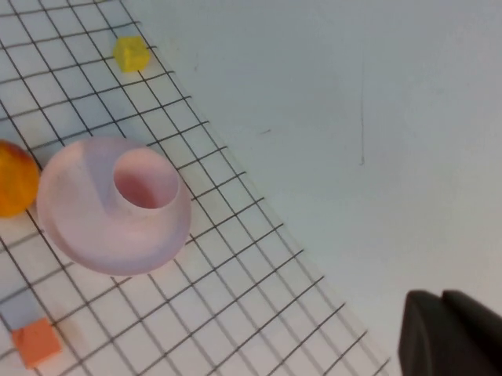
Looking through the camera, the cup is about 614 millimetres away.
In reality, the plate is 187 millimetres wide.
The real-world distance between the plate at (79,227) and the cup at (147,182) is approximately 100 millimetres.
